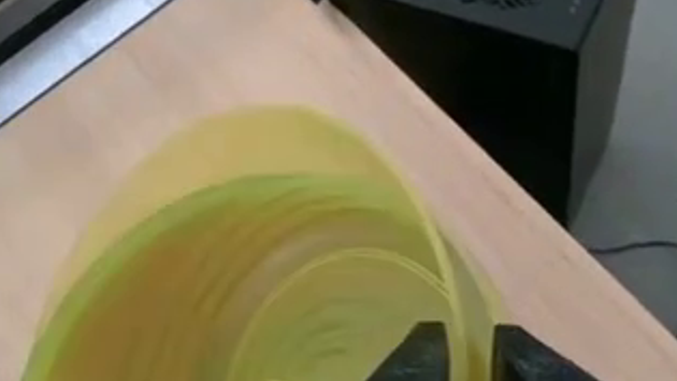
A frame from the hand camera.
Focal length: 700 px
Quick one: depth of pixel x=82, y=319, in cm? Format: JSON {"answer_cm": 15.8}
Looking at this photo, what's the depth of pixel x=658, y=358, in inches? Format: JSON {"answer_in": 7.7}
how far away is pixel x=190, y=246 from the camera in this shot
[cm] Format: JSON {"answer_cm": 16.5}
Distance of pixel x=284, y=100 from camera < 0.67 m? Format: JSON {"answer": true}
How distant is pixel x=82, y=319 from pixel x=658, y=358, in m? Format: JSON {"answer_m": 0.158}
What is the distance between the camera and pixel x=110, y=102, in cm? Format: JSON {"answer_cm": 29.1}
